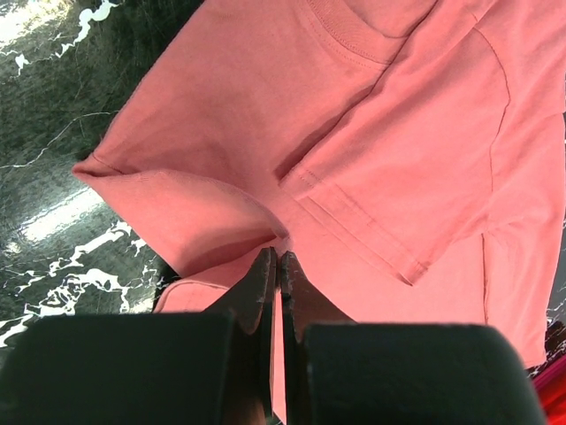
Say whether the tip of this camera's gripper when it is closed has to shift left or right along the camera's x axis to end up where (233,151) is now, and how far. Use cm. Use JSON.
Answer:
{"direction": "left", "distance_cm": 3.1}

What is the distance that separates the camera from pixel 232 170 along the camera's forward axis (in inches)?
8.81

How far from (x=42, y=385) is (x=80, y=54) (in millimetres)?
186

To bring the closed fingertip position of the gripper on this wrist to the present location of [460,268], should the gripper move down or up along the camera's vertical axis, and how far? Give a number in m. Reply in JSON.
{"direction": "down", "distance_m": 0.036}

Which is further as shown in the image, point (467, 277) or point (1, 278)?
point (467, 277)

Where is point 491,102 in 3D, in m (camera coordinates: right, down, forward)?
(0.158, -0.086, 0.260)

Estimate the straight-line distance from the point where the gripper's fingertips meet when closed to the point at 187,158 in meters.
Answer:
0.10

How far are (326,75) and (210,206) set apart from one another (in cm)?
11.1

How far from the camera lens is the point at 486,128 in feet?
0.91

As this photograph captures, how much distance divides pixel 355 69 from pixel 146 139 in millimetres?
137

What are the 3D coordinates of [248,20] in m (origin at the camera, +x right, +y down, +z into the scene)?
(-0.020, -0.108, 0.189)

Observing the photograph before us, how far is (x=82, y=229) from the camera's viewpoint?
20.5 cm

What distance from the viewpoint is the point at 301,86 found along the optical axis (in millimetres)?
217

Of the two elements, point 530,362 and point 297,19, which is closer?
point 297,19

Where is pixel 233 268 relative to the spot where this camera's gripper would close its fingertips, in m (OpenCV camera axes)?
(-0.027, 0.011, 0.049)

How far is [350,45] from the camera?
214 mm

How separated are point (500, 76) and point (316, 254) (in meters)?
0.19

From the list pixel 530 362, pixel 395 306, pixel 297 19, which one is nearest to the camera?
pixel 297 19

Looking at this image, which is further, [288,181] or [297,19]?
[288,181]

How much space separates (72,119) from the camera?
0.587ft

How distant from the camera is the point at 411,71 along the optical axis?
23.1 centimetres

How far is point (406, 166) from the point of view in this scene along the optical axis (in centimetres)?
26.6

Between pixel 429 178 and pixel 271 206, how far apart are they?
136mm

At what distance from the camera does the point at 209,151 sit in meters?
0.21

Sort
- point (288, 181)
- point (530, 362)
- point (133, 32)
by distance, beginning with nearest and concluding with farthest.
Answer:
point (133, 32) < point (288, 181) < point (530, 362)

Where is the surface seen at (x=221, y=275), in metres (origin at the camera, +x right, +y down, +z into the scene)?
(-0.036, 0.034, 0.198)

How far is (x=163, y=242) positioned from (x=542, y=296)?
0.51 meters
